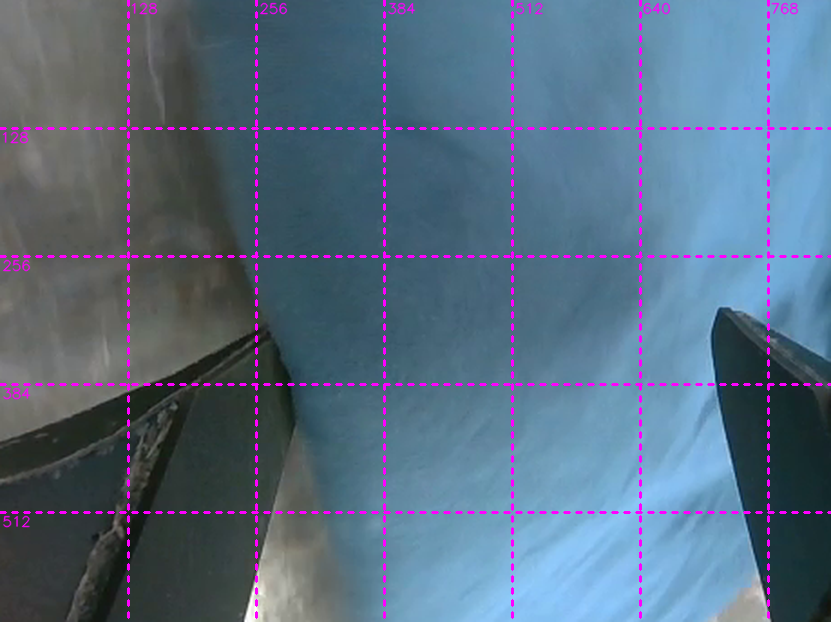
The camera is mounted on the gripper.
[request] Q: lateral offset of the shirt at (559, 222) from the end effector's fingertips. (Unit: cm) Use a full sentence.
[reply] To line the gripper up with the shirt at (559, 222), it needs to move 1.2 cm right.
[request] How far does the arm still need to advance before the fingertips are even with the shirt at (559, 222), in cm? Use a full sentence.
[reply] Along where the gripper points, the separation between its tips and the shirt at (559, 222) is 2.2 cm.
